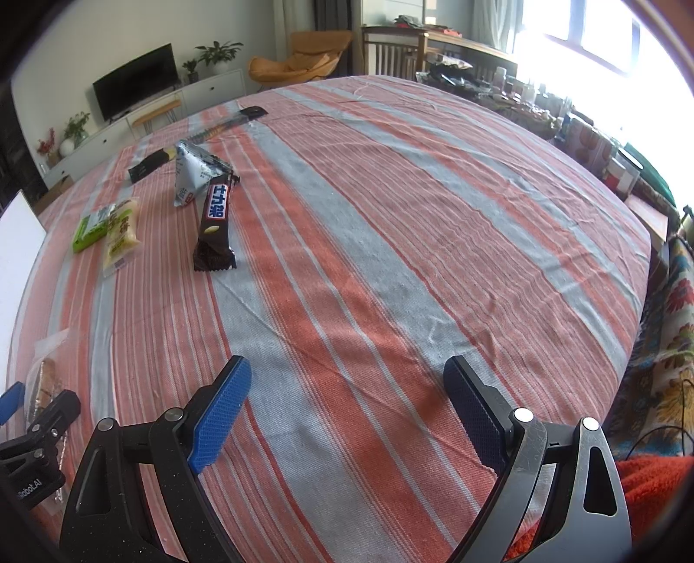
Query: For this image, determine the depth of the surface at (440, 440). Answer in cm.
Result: Approx. 9.4 centimetres
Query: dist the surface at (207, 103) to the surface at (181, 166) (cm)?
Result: Approx. 263.3 centimetres
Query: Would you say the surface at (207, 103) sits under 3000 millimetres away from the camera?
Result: Yes
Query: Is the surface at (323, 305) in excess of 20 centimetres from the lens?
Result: No
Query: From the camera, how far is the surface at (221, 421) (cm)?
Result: Approx. 7.9 centimetres
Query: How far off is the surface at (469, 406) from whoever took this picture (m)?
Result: Approx. 0.082 metres
